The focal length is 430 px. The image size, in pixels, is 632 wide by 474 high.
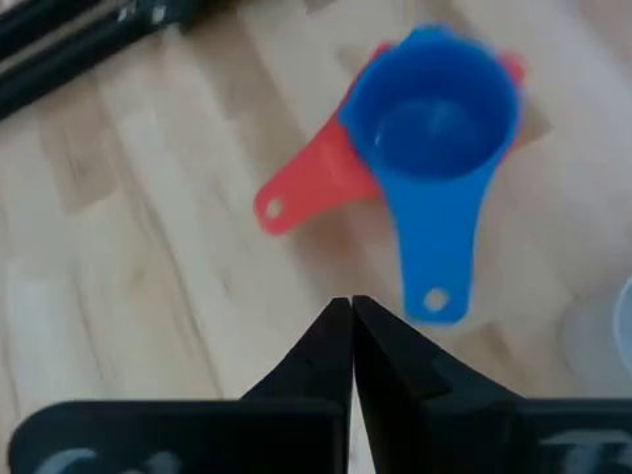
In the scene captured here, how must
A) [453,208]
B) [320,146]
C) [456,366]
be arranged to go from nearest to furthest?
[456,366]
[453,208]
[320,146]

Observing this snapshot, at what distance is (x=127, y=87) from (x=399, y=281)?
0.24 metres

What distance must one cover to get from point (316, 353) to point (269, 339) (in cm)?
18.4

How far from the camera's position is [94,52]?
1.034ft

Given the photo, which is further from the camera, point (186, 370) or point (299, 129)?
point (299, 129)

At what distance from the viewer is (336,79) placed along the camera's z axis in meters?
0.29

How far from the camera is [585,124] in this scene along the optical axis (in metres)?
0.25

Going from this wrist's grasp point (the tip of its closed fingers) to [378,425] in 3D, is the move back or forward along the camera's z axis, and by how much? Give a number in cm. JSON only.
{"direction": "back", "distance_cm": 3.0}

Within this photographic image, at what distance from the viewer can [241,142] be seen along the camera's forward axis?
287 millimetres

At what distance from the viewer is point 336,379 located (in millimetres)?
63

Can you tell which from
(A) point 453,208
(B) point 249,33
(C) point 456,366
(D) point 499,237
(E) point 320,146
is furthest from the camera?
(B) point 249,33

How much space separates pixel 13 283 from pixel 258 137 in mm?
199

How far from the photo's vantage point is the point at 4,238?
0.30m

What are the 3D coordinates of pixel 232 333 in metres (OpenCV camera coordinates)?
(-0.050, 0.058, 0.255)

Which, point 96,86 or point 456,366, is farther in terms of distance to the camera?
point 96,86

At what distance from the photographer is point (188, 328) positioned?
260 mm

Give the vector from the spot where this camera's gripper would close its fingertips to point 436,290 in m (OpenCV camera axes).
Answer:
(0.047, 0.004, 0.087)

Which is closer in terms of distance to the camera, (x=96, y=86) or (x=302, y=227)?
(x=302, y=227)

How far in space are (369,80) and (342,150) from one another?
0.04 m

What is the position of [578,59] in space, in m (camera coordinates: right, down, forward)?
(0.159, -0.107, 0.259)

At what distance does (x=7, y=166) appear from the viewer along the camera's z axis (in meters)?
0.32

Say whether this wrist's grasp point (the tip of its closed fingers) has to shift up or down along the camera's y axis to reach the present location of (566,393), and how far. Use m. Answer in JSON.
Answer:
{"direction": "down", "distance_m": 0.059}

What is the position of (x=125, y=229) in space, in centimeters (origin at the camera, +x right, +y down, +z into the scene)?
(-12.9, -0.5, 28.6)

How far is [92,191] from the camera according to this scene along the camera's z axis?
29.9 cm

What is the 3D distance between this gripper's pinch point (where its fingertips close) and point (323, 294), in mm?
142

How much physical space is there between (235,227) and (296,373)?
214 mm

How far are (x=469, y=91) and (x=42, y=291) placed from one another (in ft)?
0.98
